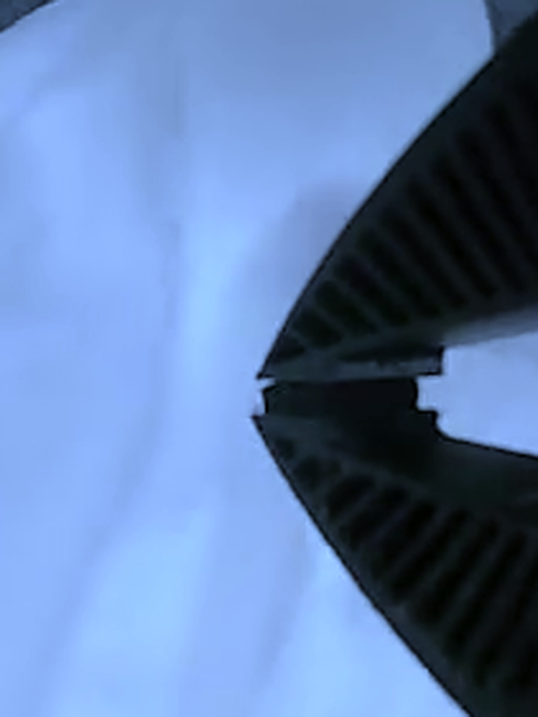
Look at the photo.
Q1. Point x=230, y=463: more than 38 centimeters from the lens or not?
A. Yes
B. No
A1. B.

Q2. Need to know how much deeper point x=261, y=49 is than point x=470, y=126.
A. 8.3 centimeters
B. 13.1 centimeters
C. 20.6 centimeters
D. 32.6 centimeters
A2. A.

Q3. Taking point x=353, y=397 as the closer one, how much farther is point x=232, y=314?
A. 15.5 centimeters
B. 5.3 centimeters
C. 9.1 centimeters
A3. B.

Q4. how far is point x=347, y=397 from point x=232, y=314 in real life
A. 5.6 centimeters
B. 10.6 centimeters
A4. A.

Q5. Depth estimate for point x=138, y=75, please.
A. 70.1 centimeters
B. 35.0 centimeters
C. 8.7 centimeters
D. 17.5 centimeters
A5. D.

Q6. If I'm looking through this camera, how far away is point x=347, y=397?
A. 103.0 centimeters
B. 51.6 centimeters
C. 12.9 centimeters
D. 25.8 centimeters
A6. C.

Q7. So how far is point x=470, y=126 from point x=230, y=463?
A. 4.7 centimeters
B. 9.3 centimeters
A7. B.

